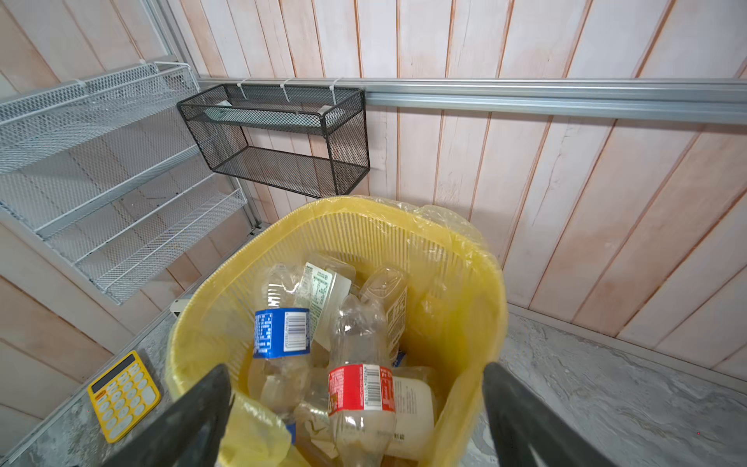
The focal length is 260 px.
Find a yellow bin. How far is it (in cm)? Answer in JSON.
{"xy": [372, 232], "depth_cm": 33.0}
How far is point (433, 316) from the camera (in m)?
0.33
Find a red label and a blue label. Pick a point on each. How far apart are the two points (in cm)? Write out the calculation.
Red label: at (362, 385), depth: about 22.2 cm
Blue label: at (281, 325), depth: about 26.5 cm
Gap across the image: about 8.7 cm
Depth gap = 26.5 - 22.2 = 4.3 cm
Straight-line distance = sqrt(gap across the image^2 + depth gap^2) = sqrt(8.7^2 + 4.3^2) = 9.7 cm
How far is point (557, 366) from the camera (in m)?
0.43
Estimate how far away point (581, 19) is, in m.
0.29
